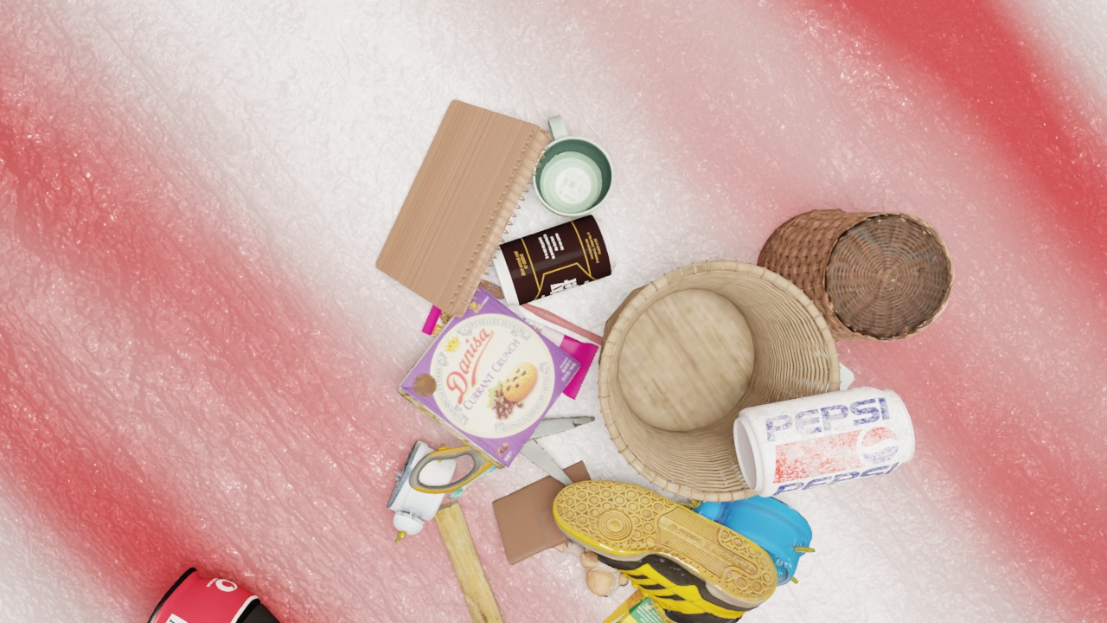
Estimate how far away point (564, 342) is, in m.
0.912
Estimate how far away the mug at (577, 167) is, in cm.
86.2
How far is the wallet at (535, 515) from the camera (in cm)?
91.0
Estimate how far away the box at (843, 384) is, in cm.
91.0
